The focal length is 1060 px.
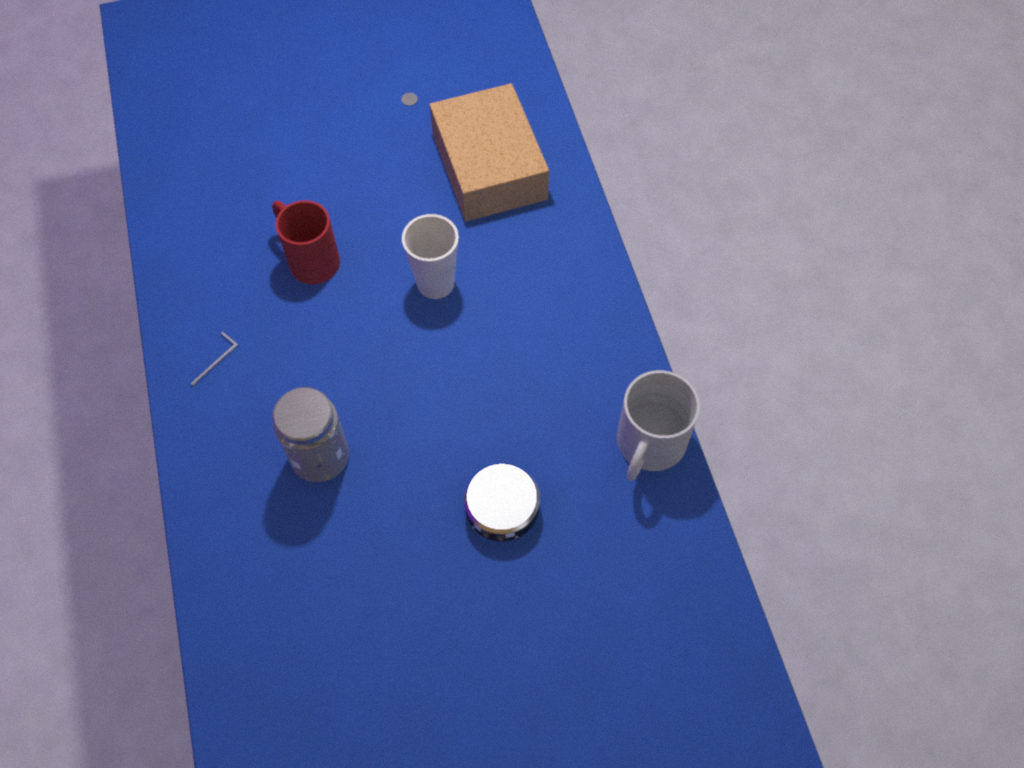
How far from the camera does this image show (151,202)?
141.0 cm

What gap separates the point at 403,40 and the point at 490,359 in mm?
544

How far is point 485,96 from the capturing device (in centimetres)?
141.2

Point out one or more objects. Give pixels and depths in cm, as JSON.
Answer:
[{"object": "cup", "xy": [431, 244], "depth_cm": 131.8}, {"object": "can", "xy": [501, 502], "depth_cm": 117.9}]

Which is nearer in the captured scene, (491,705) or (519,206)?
(491,705)

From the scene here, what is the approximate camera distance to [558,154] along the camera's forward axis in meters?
1.446

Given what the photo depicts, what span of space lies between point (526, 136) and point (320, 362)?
399 mm

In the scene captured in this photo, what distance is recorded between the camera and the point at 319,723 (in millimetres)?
1105

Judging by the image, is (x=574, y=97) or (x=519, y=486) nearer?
(x=519, y=486)

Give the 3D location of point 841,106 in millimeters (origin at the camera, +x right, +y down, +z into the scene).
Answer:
(732, -617, 2352)

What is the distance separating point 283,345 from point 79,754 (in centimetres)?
88.5

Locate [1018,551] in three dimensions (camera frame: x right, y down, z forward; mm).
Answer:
(902, 298, 1884)

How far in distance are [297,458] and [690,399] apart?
44.3 centimetres

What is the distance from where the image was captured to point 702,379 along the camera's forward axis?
204.2 cm

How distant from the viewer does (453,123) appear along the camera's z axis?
139.1cm

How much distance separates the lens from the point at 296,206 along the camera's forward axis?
4.279 feet

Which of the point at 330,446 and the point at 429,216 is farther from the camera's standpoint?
the point at 429,216

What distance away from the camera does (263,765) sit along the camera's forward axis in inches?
42.77
